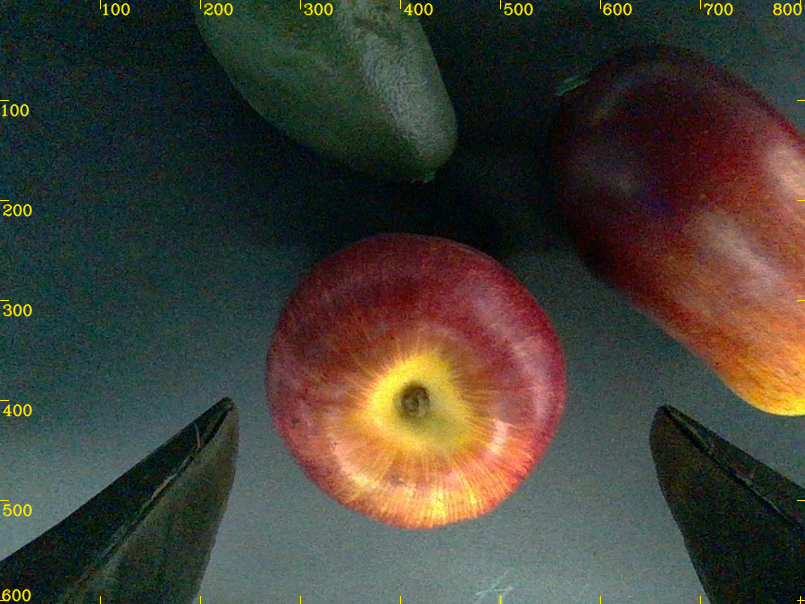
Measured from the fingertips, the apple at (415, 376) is 0.7 in away.
